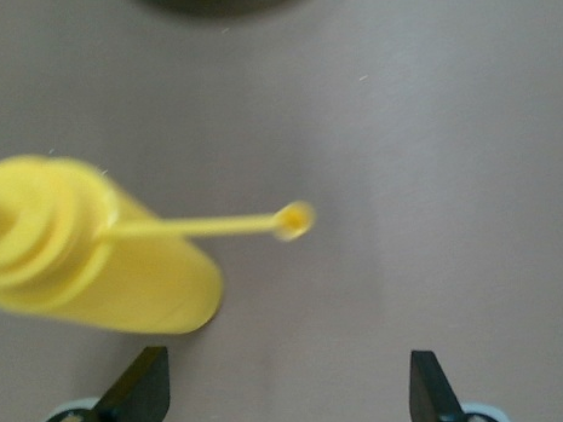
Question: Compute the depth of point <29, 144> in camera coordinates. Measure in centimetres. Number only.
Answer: 31.7

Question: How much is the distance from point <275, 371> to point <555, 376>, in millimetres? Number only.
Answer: 149

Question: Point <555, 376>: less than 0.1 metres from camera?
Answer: no

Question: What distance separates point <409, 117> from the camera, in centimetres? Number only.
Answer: 29.0

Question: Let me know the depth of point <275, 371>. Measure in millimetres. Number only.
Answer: 257

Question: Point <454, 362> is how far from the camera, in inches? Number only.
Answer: 9.7

